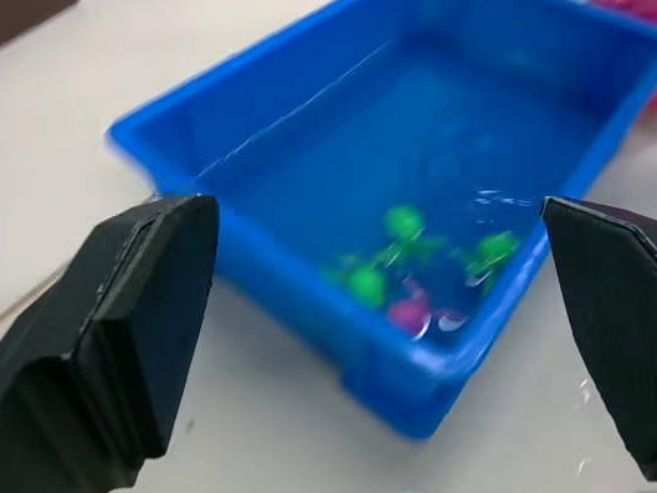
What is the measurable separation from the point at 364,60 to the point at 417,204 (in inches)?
5.37

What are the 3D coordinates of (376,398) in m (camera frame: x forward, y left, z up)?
(0.211, -0.021, -0.066)

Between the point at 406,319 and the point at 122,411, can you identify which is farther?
the point at 406,319

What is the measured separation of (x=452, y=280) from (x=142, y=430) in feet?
0.636

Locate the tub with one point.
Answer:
(367, 360)

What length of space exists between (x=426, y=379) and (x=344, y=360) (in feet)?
0.174

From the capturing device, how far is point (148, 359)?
2.51 inches

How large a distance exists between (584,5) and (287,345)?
0.982ft

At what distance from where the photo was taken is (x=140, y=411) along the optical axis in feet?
0.215

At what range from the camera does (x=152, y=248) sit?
6.7 centimetres

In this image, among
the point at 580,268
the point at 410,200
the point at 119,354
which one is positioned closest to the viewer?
the point at 119,354

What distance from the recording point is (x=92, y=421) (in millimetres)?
60

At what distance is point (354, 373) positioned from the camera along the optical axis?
213mm

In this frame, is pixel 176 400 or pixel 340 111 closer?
pixel 176 400

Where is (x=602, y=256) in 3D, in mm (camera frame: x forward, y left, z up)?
(76, -44, -2)

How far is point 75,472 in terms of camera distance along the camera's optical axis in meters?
0.061

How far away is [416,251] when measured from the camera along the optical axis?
0.832ft

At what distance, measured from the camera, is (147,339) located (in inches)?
2.48
